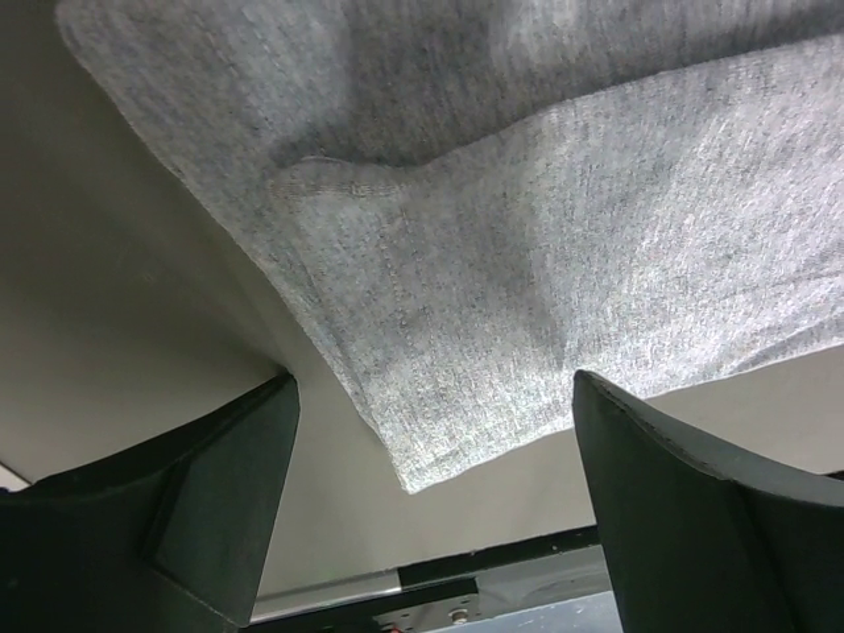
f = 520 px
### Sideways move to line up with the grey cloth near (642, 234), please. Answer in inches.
My estimate is 2.0 in right.

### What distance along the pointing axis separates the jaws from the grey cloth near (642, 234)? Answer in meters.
About 0.014 m.

